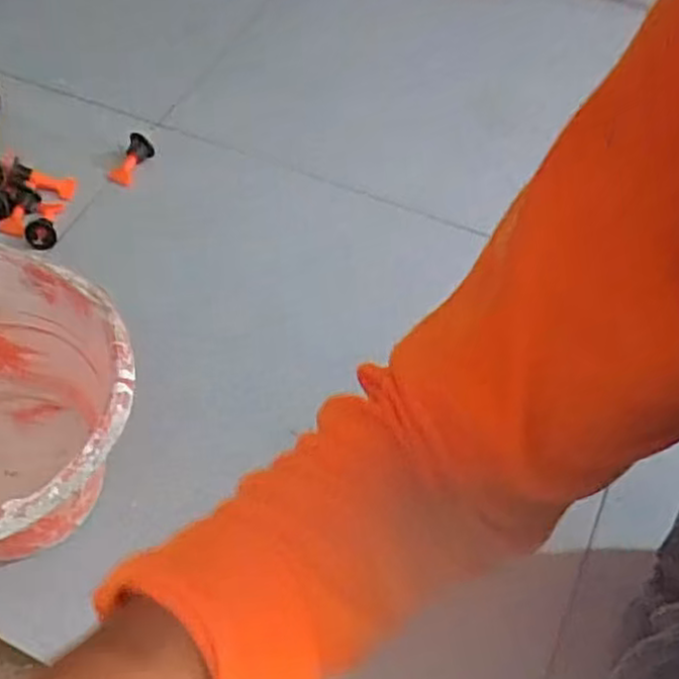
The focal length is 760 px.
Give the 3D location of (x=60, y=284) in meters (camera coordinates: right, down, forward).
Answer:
(-0.215, -0.043, 0.573)

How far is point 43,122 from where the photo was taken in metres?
0.956

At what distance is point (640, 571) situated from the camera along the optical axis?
60.5 cm

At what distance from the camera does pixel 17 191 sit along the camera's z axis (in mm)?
817

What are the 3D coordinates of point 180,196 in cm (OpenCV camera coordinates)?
(-19.4, -16.9, 93.3)

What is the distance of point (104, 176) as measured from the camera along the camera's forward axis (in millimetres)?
888

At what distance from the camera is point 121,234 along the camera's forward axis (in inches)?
35.87

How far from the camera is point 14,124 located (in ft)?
3.097

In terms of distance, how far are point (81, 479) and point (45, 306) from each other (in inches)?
7.24

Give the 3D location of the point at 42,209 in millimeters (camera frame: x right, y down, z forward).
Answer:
(-342, -149, 869)

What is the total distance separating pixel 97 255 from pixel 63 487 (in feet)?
1.601

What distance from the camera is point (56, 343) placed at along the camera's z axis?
2.045 ft

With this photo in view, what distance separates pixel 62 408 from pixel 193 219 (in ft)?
1.119

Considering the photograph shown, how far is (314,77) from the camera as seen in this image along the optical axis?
1212 millimetres

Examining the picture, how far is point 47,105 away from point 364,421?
800 millimetres

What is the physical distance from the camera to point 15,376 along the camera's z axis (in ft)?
2.170
